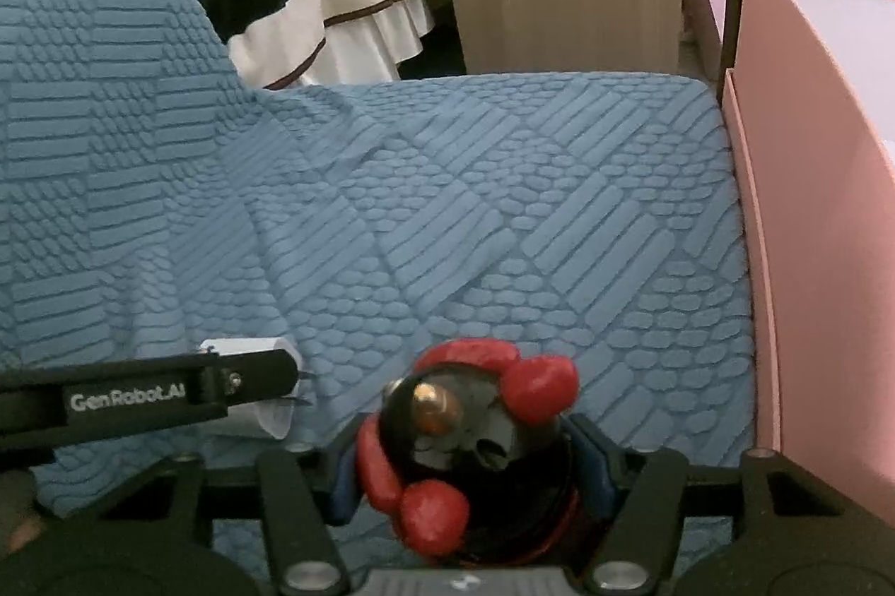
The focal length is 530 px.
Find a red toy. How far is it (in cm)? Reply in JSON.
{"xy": [465, 448], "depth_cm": 10.7}
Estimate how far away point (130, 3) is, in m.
0.270
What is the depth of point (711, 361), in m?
0.198
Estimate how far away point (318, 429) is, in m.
0.217
